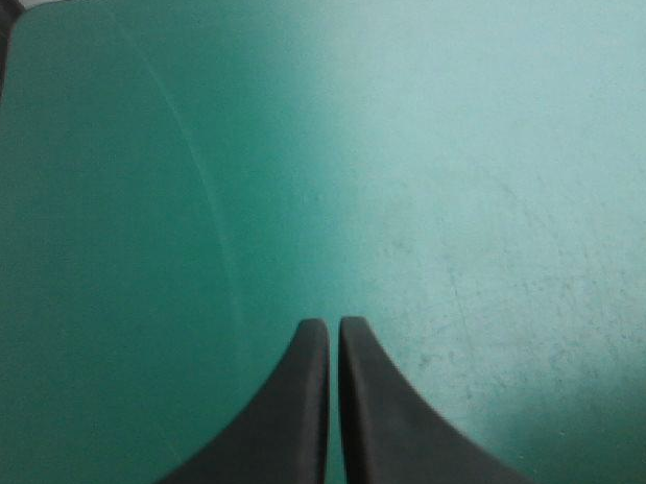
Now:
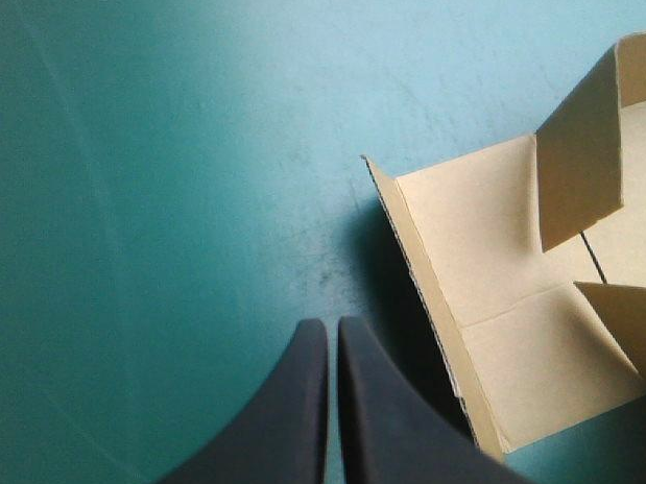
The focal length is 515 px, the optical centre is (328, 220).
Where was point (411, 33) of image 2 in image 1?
[511, 139]
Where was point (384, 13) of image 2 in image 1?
[485, 121]
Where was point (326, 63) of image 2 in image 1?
[430, 163]
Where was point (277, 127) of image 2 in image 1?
[384, 218]
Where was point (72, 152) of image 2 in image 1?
[210, 233]
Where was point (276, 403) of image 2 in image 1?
on the gripper
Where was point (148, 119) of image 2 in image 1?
[274, 208]
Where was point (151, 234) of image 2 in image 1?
[269, 307]
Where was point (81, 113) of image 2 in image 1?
[221, 201]
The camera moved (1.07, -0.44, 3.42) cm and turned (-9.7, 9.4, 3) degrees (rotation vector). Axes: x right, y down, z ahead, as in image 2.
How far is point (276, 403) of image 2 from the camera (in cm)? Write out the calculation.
Same point in image 1: it moves with the camera, so can't triangulate
Depth ≈ 8.1 cm
